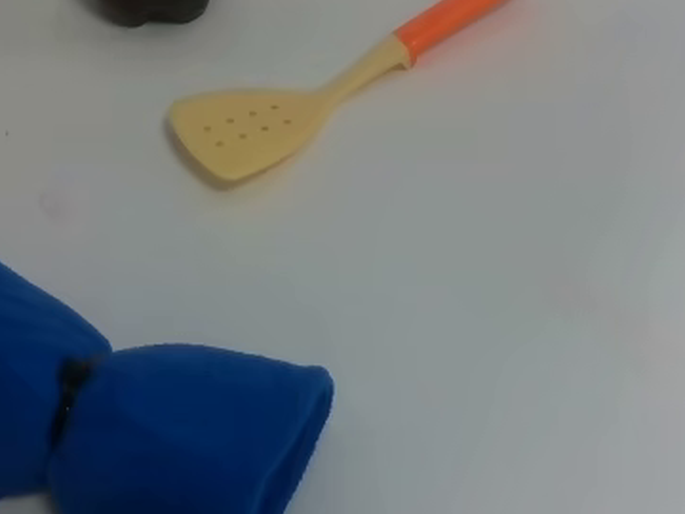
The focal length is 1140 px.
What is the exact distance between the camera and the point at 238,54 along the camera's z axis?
1.636 feet

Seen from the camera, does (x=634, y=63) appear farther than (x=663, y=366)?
Yes

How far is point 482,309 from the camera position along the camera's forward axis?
410 millimetres

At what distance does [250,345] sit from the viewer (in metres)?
0.411

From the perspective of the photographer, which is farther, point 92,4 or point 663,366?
point 92,4

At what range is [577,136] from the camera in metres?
0.454

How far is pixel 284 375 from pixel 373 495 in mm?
51

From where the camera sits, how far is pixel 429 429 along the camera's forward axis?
38.2 centimetres

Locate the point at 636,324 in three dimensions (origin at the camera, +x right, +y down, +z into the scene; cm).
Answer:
(10.3, 2.4, 39.6)

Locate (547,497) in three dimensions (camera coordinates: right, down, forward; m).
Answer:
(0.065, 0.076, 0.361)

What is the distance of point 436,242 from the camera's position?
431 mm

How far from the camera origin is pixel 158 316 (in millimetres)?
423

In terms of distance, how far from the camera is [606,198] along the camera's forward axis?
17.04 inches

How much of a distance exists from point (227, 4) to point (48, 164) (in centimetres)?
11.1

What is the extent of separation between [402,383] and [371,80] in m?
0.146

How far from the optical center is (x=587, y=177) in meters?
0.440

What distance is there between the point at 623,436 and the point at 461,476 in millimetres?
55

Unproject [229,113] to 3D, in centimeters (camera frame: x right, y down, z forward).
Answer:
(-4.5, -5.8, 46.3)

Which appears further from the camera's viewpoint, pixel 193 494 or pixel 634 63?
pixel 634 63

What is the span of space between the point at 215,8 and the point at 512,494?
26.3cm

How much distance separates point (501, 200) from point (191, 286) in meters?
0.122
